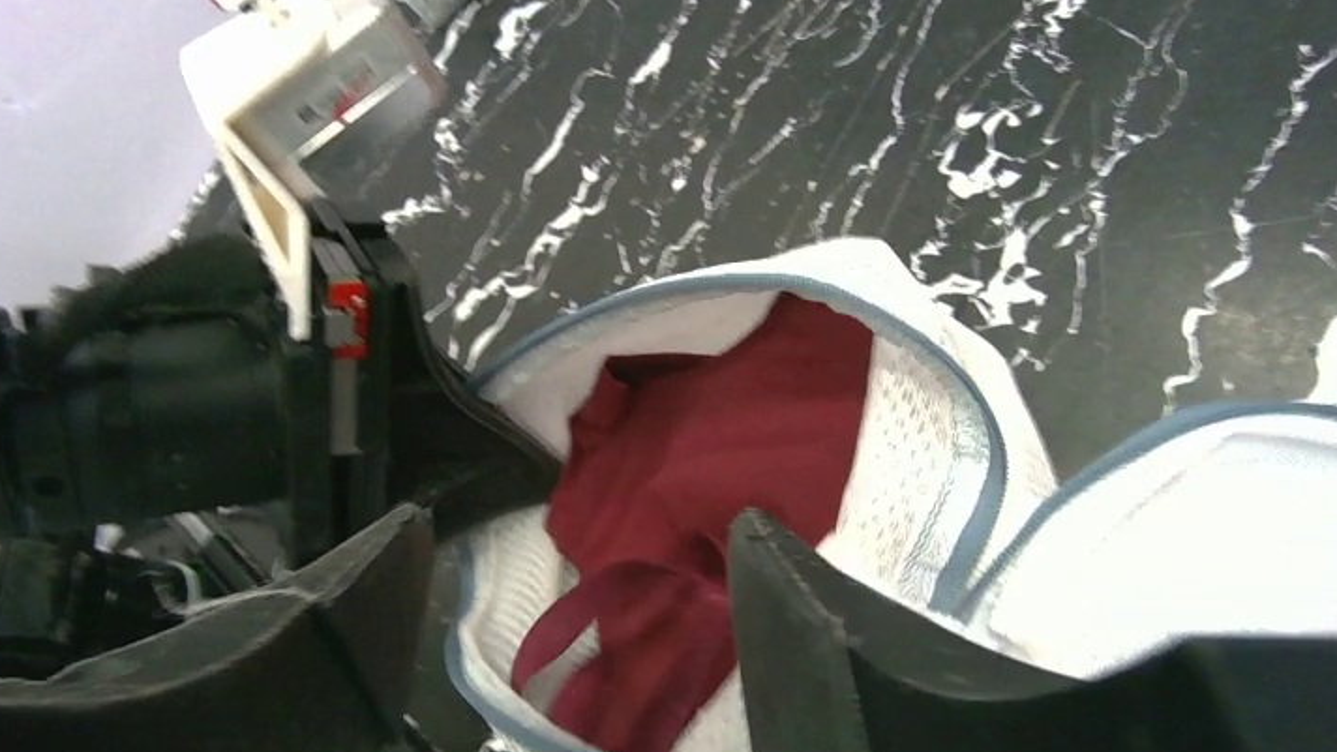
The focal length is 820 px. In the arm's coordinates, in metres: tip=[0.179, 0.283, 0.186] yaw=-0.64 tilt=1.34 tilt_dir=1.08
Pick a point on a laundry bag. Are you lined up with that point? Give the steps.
Laundry bag: pixel (951, 475)
Where the gripper would land, going straight down: (851, 649)
Gap right in the image ≈ 0.053 m
Gap up in the image ≈ 0.029 m
Image right, in the arm's axes = (cos(yaw), sin(yaw)) = (cos(-0.64), sin(-0.64)) = (0.802, -0.597)
Image up, in the arm's axes = (-sin(yaw), cos(yaw)) = (0.597, 0.802)
Move = gap right * image right + gap up * image up = 0.053 * (0.802, -0.597) + 0.029 * (0.597, 0.802) = (0.060, -0.008) m
New position = tip + move = (0.179, 0.283) + (0.060, -0.008) = (0.239, 0.275) m
Distance to move = sqrt(0.060^2 + (-0.008)^2) = 0.061 m
Lined up (within 0.02 m)? 0.061 >= 0.02, so no
